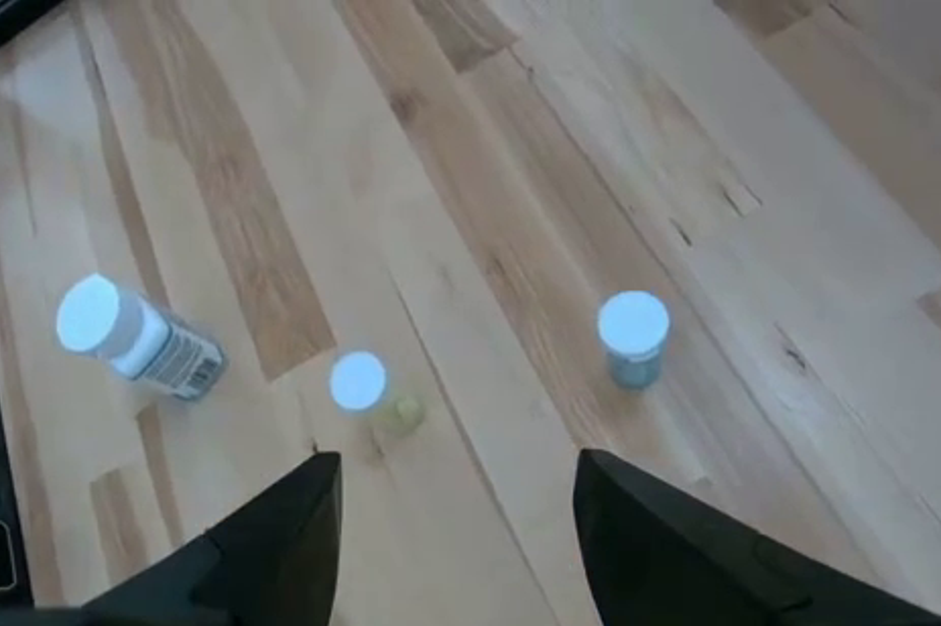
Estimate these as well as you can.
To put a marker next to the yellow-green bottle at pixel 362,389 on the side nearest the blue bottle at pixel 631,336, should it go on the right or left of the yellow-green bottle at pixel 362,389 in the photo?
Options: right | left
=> right
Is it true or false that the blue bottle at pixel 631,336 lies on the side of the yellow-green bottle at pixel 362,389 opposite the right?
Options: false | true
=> false
